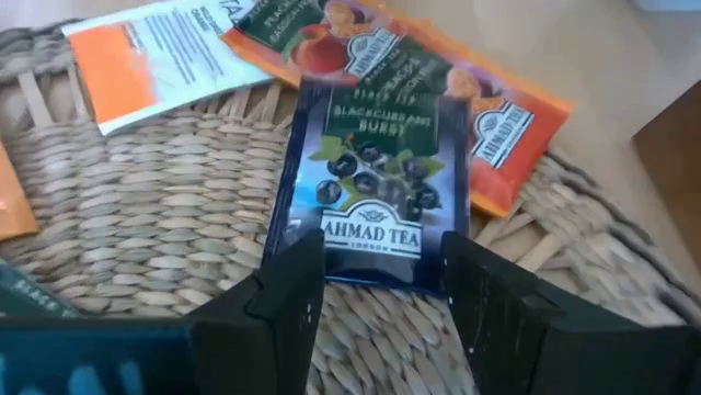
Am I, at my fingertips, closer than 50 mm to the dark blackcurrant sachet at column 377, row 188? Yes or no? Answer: yes
